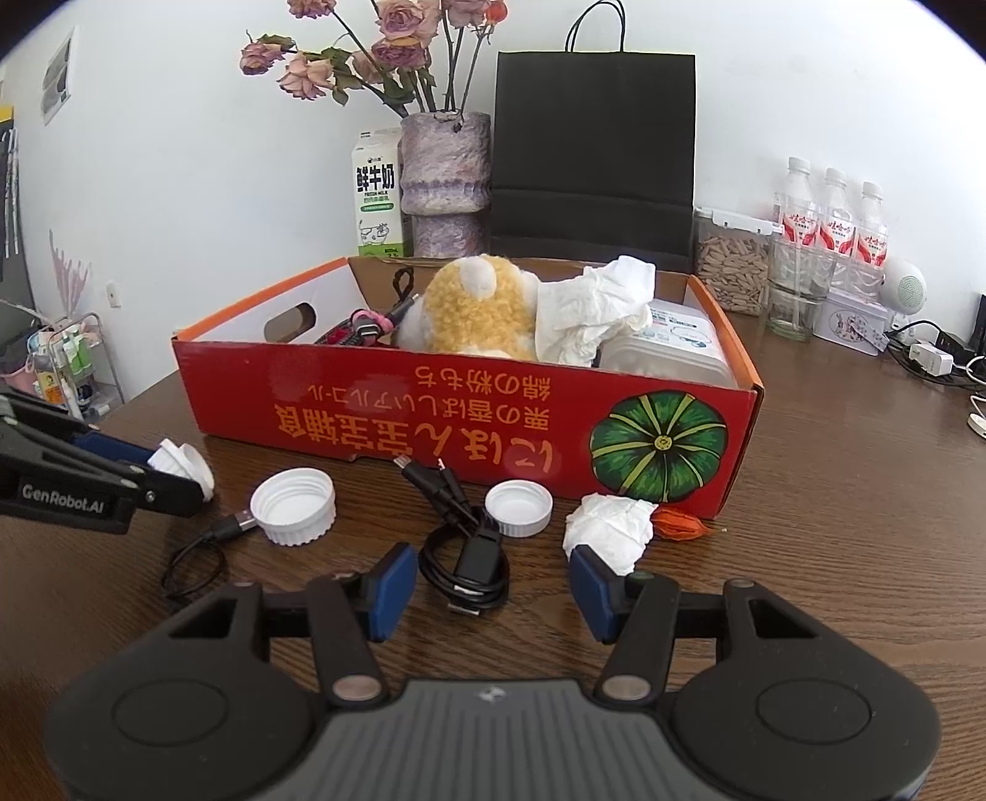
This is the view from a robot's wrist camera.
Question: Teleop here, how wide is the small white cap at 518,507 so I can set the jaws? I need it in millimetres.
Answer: 30 mm

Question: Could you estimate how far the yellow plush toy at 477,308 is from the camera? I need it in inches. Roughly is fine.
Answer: 8 in

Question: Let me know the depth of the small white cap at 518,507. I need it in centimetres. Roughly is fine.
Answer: 21 cm

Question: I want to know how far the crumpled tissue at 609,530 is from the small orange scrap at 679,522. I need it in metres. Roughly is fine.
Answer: 0.04 m

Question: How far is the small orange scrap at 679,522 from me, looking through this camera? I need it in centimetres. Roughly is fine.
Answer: 19 cm

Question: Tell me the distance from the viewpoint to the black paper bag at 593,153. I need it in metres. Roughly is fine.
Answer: 0.47 m

